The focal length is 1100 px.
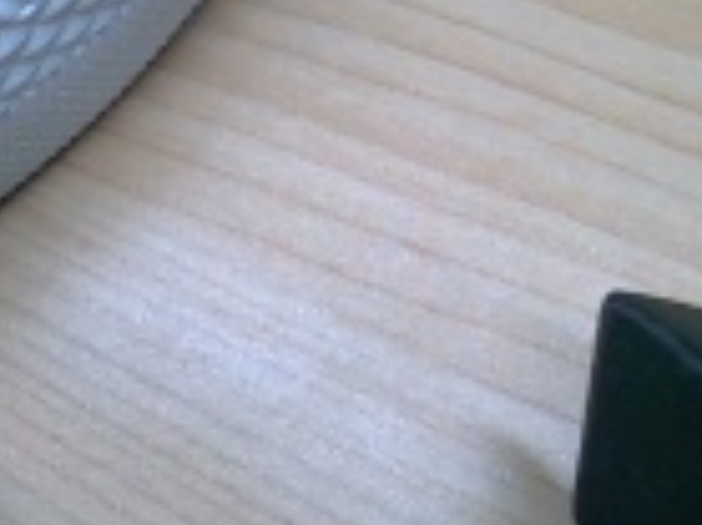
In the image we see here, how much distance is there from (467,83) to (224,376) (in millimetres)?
50

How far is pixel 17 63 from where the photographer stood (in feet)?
0.333

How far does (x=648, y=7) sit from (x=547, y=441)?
0.063 meters

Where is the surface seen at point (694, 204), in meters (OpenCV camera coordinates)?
(0.038, -0.006, 0.135)

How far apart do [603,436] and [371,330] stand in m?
0.031

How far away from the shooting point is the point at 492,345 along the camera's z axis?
4.75 inches

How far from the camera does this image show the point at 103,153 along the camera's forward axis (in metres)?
0.124

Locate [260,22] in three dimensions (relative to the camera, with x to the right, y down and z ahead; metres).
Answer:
(-0.012, -0.030, 0.137)

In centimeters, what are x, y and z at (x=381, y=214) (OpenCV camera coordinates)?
(0.3, -0.5, 12.6)

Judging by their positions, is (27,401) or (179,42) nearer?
(27,401)

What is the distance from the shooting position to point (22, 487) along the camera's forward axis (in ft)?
0.336

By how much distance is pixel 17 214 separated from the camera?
117 millimetres

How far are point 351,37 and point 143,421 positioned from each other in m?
0.057

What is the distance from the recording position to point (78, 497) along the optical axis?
4.06 inches

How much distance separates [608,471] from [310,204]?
47 millimetres

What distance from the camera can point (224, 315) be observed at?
116 mm

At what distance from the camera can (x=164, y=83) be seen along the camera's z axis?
5.12 inches

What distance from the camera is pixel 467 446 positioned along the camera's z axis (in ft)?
0.375
